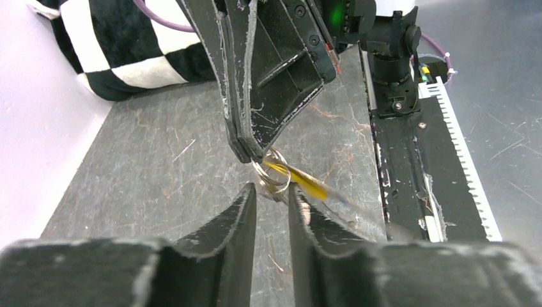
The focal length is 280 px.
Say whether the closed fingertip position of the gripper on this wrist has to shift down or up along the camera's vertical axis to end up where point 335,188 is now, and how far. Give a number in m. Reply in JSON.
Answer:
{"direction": "down", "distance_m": 0.037}

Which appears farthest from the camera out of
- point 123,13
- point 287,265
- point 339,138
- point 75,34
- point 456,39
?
point 75,34

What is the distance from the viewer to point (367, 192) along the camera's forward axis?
1.389 feet

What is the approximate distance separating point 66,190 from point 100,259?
2.560ft

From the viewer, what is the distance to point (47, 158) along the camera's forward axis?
65.4 centimetres

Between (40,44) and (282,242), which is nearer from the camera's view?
(282,242)

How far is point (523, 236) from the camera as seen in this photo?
0.330 m

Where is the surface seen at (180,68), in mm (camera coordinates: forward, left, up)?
(653, 225, 203)

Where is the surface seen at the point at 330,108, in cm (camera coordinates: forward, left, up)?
(54.3, -10.7, 9.1)

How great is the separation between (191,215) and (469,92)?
1.737 feet

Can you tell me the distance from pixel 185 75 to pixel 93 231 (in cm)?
40.0

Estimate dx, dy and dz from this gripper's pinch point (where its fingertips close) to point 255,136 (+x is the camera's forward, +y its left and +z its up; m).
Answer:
(-0.033, 0.007, 0.026)

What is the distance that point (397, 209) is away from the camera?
39.5cm

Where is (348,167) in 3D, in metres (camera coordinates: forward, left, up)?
(0.457, -0.121, -0.022)

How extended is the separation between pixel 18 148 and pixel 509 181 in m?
0.910

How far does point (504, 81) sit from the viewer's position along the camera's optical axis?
45.6 centimetres

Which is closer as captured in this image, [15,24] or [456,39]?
[456,39]

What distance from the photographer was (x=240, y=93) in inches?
4.84

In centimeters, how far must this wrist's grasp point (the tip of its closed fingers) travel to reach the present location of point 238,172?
38.0

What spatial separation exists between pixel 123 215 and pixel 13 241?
0.246 meters

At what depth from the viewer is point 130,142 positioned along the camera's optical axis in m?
0.678

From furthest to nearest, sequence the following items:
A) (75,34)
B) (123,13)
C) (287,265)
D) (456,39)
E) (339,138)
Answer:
(75,34) → (123,13) → (456,39) → (339,138) → (287,265)

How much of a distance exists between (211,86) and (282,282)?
51.1cm

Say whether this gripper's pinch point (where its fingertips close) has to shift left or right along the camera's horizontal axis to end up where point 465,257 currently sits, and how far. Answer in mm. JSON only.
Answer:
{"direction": "right", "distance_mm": 24}

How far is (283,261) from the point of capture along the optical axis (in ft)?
1.325

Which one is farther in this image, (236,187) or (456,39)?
(456,39)

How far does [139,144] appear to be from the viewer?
66.5cm
